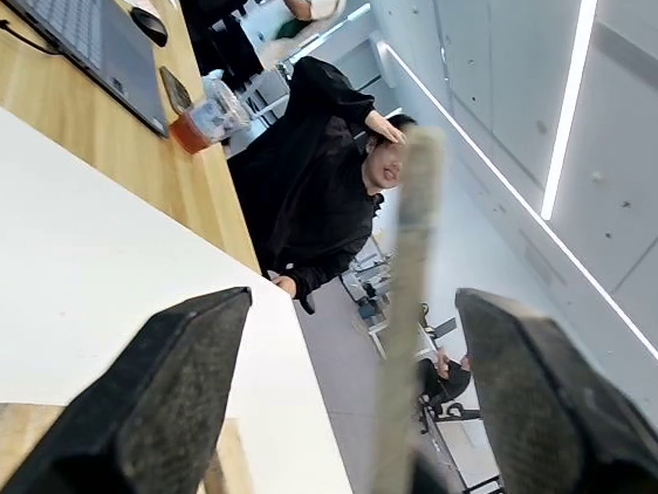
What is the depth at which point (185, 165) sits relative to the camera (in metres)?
0.63

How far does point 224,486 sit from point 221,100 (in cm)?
58.3

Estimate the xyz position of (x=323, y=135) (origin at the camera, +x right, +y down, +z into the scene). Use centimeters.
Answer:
(-1.4, -33.5, 108.4)

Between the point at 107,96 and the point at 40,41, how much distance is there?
3.51 inches

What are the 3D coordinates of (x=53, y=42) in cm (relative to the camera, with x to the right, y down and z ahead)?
(-33.9, -25.1, 46.1)

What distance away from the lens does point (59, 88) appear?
43.2 centimetres

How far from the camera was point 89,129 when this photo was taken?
44.2cm

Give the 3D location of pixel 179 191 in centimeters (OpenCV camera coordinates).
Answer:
(-22.8, -8.4, 56.0)

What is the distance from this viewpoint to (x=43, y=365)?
23.2 centimetres

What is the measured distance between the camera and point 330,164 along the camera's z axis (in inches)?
43.47

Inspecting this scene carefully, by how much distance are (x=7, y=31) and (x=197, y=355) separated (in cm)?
51.2

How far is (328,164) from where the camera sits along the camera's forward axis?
1.10 meters

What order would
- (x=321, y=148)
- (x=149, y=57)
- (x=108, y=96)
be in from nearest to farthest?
(x=108, y=96)
(x=149, y=57)
(x=321, y=148)

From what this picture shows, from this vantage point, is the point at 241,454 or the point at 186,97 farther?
the point at 186,97

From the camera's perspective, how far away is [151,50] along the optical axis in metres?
0.75

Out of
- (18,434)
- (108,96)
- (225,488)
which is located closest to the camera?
(18,434)

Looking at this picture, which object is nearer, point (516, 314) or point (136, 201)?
point (516, 314)

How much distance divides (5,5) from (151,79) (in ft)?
0.87

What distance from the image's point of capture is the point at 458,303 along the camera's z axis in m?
0.10

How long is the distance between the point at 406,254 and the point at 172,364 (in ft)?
0.18

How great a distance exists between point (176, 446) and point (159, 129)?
0.63 meters

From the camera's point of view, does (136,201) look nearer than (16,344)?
No

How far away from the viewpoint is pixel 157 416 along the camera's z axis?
2.22 inches
